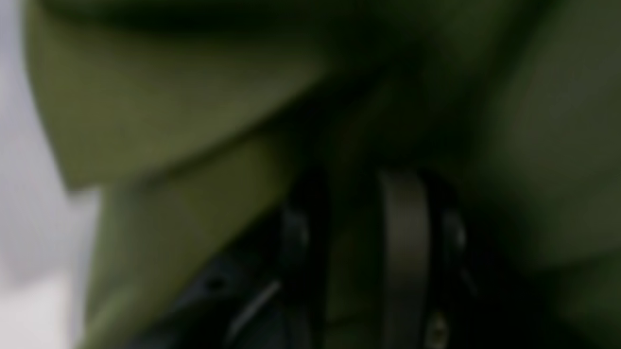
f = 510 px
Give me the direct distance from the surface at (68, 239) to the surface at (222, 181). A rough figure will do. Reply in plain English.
It's about 4 cm.
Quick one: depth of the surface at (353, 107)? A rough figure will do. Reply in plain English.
About 12 cm.
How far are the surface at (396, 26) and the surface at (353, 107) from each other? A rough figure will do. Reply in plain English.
They're about 2 cm apart.
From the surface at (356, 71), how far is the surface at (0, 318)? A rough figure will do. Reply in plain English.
Estimated: 10 cm.
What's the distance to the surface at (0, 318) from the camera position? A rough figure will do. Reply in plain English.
I'd estimate 13 cm.
